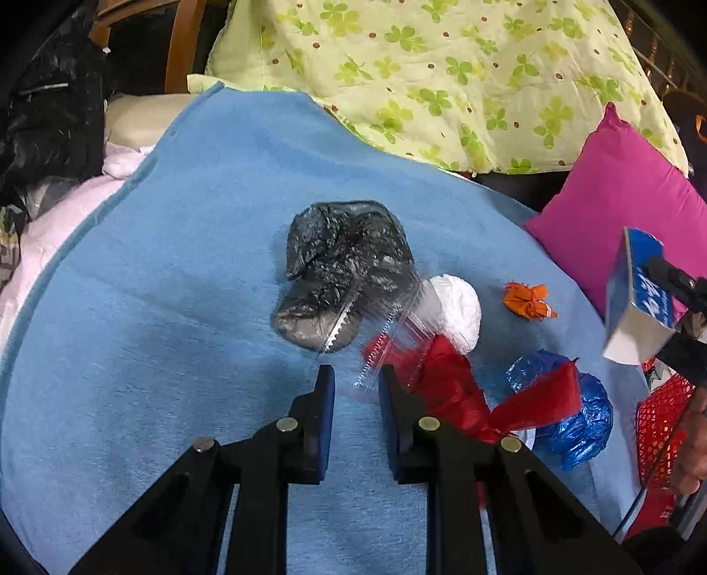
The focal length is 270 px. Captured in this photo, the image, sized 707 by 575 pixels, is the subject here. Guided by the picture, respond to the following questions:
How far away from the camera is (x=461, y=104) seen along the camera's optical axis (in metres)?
0.60

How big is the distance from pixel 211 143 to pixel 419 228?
32.6 cm

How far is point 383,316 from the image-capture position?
0.18 metres

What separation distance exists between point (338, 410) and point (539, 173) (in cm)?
82.2

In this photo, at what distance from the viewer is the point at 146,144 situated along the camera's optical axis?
304 mm

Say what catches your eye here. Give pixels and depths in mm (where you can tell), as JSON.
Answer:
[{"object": "black jacket", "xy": [49, 124]}, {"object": "box", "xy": [636, 297]}, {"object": "pink pillow", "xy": [619, 199]}, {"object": "blue blanket", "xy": [177, 274], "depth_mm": 183}, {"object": "clear plastic wrapper", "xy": [354, 305]}, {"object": "white paper ball", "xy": [460, 310], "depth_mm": 184}]

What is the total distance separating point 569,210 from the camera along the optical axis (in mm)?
356

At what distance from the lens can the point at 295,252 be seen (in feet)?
0.62

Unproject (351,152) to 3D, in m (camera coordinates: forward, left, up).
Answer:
(0.411, 0.002, 0.255)

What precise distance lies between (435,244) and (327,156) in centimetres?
21.7

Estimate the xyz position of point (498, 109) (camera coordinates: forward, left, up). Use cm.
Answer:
(56.3, -43.3, 57.6)

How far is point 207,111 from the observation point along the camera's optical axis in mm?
319

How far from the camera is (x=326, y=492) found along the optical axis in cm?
12.2

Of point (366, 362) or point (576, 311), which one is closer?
point (366, 362)

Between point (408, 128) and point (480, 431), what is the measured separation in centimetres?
70.4

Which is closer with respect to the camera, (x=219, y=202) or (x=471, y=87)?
(x=219, y=202)

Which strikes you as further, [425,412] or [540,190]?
[540,190]

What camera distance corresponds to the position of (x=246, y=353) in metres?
0.16
